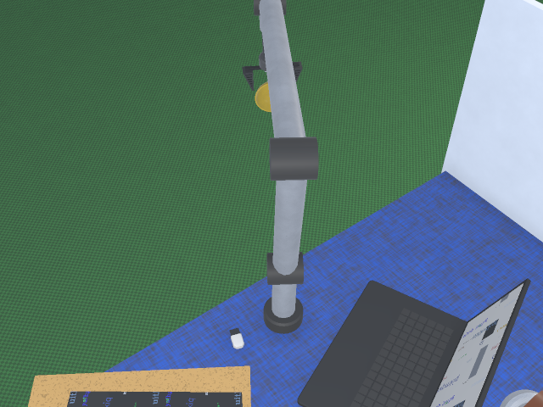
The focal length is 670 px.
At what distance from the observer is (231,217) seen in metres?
2.546

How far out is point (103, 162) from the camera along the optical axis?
2.758m

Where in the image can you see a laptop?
[411,354]

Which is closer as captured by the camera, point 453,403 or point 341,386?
point 453,403

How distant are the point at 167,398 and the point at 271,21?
72.4 cm

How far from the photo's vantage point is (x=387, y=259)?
1515 millimetres

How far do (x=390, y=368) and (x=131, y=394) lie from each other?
19.35 inches

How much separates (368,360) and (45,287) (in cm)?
137.9

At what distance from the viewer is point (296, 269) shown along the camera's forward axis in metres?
1.255

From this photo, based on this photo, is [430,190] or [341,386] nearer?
[341,386]

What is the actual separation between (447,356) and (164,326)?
1.124 meters

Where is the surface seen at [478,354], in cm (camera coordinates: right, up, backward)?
(37.0, -27.1, -118.5)

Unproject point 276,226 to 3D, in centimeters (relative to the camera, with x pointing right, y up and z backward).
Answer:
(0.8, -3.9, -112.6)

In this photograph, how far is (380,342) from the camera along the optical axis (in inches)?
52.98

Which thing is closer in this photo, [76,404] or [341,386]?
[76,404]

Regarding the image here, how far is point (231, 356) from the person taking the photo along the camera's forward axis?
1337mm

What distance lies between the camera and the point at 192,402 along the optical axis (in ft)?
3.943

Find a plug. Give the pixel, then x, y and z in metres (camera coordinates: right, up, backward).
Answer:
(237, 338), at (-0.069, -0.271, -1.352)

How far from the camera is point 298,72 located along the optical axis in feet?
5.157
